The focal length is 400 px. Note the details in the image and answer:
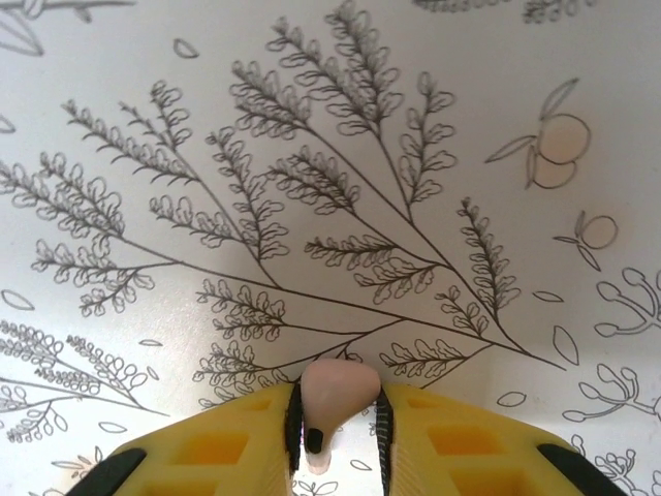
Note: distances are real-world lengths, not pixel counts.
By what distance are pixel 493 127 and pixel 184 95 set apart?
5.5 centimetres

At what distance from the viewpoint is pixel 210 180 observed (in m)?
0.076

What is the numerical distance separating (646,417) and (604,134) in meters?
0.067

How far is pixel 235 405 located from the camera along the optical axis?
0.078 meters

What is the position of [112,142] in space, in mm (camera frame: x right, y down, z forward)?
(-41, -20, 74)

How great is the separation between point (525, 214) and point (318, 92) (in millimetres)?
45

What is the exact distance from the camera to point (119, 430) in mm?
97

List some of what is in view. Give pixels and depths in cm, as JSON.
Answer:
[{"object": "earbud", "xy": [336, 391], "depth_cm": 8.5}]

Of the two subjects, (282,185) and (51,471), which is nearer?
(282,185)

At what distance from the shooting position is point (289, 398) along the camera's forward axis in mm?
81

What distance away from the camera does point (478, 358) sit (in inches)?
3.46

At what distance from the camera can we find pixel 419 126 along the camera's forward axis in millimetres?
72

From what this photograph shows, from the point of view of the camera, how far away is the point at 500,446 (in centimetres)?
6.4

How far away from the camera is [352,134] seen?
73mm

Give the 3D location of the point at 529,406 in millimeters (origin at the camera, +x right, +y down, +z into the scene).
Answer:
(45, 37, 92)

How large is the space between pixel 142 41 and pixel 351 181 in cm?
4.4
